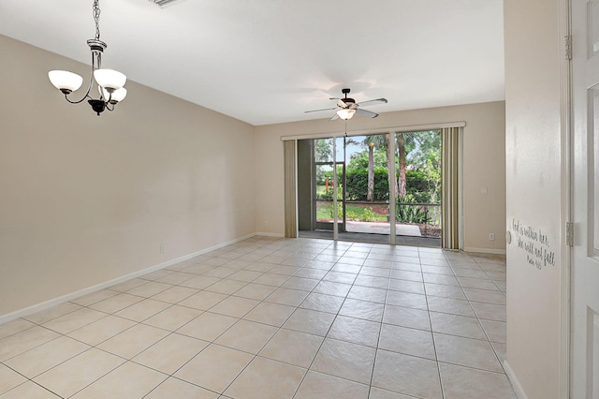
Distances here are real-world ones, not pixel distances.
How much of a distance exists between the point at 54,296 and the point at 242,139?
4.48 m

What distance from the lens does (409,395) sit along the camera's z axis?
167 cm

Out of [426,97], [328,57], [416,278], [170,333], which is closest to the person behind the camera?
[170,333]

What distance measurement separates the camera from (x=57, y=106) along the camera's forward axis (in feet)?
9.81

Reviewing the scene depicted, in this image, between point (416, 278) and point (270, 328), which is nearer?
point (270, 328)

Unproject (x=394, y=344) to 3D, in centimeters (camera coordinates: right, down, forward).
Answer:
(82, 125, 221)

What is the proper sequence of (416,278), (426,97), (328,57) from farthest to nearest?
(426,97), (416,278), (328,57)

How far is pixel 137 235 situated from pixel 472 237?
5978 mm

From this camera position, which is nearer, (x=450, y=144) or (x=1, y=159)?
(x=1, y=159)

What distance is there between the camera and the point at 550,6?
1270 mm

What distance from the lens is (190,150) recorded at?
4.80 metres

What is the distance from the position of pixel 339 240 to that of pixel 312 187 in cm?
184

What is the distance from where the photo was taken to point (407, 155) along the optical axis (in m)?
5.82

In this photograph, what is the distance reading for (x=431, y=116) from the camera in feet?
17.1

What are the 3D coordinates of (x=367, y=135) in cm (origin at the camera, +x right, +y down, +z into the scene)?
(160, -151, 606)

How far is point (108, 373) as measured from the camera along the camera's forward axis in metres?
1.91

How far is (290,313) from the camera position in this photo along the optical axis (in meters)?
2.76

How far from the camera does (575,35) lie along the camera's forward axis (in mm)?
1108

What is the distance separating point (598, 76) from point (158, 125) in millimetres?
4770

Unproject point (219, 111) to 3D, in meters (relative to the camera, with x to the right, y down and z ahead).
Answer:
(-1.71, -1.87, 5.48)

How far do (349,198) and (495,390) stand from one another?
5334mm

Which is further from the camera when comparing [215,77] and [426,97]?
[426,97]

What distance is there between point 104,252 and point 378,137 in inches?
224
